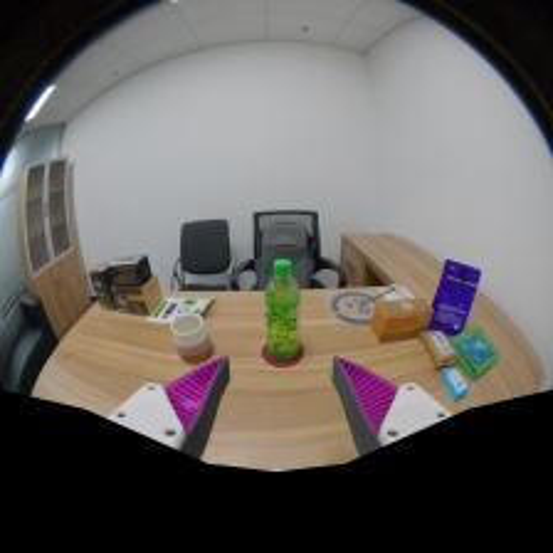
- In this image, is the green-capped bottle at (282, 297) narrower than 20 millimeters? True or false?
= False
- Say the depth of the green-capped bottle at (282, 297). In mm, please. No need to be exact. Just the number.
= 369
